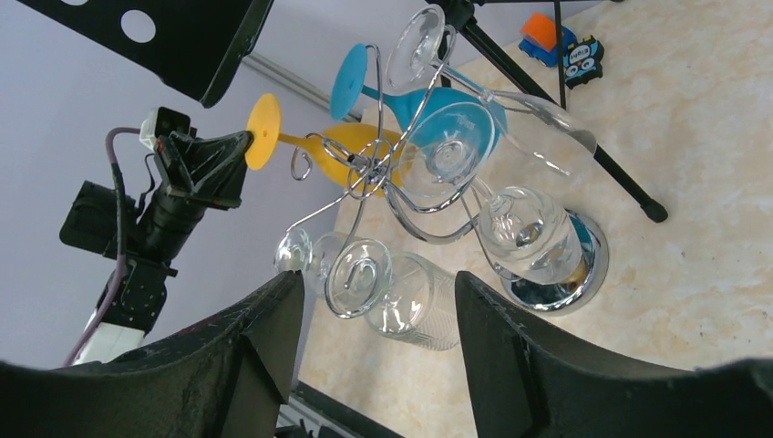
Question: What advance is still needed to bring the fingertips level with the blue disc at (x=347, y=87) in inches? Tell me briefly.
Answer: 10.1 inches from the fingertips.

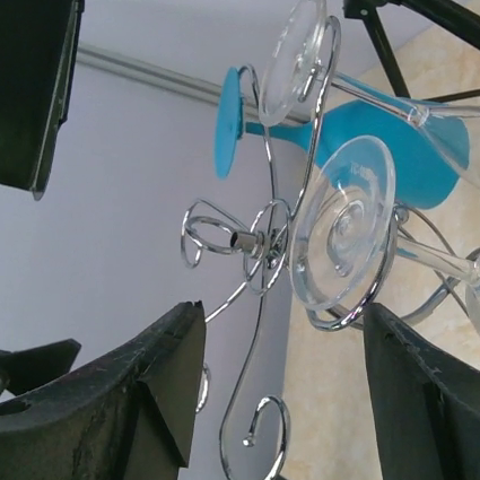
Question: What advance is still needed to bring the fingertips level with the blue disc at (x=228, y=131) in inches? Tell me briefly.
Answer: 7.0 inches from the fingertips.

